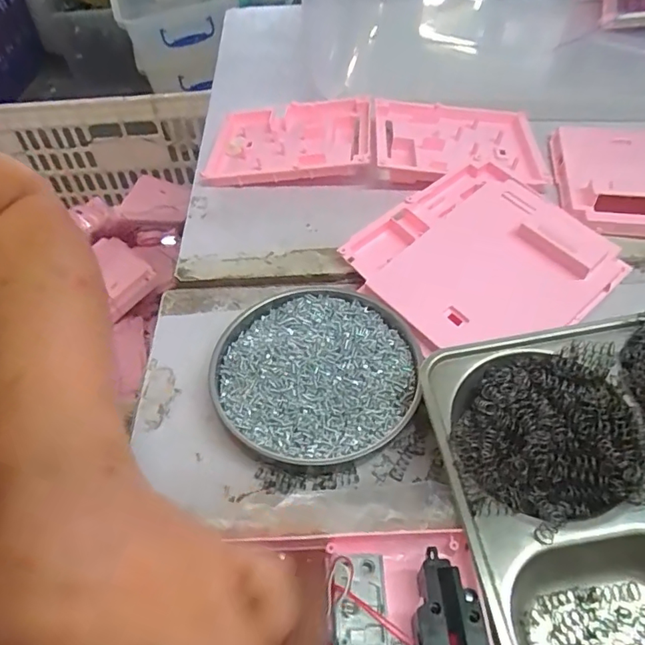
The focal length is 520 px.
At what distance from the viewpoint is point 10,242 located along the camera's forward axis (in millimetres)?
293

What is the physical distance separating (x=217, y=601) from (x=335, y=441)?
0.15 metres

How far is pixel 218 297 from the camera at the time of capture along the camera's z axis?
1.351 feet

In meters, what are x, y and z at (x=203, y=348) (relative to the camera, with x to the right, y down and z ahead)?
(-0.087, 0.019, 0.381)

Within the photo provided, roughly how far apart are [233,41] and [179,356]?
527 mm

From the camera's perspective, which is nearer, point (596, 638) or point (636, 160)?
point (596, 638)

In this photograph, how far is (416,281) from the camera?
1.325 ft

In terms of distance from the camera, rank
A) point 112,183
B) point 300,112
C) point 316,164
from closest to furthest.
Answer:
point 316,164 < point 300,112 < point 112,183

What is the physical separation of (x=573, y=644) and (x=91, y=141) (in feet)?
4.32

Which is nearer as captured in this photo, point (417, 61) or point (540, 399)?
point (540, 399)

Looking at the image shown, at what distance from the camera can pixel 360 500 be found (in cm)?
27.6

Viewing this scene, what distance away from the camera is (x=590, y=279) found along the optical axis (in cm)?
35.8

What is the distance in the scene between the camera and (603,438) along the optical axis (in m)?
0.27

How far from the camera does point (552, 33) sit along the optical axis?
0.84 metres

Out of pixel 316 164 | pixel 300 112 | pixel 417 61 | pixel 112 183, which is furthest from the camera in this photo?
pixel 112 183

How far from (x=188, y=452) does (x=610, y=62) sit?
740 mm

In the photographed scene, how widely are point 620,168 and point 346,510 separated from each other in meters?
0.46

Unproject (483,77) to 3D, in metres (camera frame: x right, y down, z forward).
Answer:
(0.306, -0.466, 0.988)

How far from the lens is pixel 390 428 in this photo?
1.034ft

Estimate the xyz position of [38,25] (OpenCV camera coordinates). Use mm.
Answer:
(-1113, -1163, 2035)

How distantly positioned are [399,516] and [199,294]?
237 millimetres

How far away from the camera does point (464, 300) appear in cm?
39.3

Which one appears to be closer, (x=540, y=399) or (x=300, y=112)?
(x=540, y=399)
